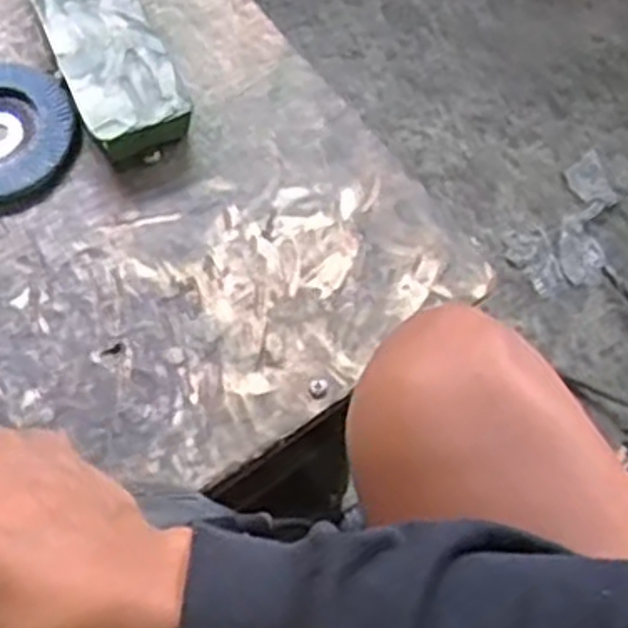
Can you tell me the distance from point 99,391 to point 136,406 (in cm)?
2.3

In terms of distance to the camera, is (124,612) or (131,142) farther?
(131,142)

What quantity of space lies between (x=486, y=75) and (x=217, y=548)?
0.951 m

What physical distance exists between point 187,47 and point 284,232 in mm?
154

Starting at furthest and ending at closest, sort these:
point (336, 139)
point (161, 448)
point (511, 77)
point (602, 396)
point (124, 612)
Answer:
1. point (511, 77)
2. point (602, 396)
3. point (336, 139)
4. point (161, 448)
5. point (124, 612)

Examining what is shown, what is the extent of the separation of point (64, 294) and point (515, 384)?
0.917 ft

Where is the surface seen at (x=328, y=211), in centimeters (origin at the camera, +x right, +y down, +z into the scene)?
(0.9, -6.4, 58.0)

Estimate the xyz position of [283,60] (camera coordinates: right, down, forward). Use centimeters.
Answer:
(-2.1, -17.0, 62.6)

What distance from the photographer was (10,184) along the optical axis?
571 millimetres

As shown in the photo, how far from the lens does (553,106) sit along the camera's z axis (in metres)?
1.139

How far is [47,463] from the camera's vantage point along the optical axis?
34.6cm

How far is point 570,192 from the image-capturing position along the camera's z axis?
43.25 inches

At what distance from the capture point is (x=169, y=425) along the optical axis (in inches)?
20.73

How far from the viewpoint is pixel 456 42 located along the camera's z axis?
3.911 ft

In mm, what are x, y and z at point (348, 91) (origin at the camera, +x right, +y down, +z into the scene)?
(42, -276, 1153)

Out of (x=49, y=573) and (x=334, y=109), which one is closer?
(x=49, y=573)

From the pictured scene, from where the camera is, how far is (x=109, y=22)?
0.593 meters

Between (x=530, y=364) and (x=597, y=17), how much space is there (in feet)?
3.090

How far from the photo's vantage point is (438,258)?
1.872ft

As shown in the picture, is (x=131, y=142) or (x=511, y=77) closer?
(x=131, y=142)

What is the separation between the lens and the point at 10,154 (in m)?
0.585

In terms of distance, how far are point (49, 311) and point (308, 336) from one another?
152 millimetres

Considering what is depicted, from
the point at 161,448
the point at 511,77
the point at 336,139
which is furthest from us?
the point at 511,77
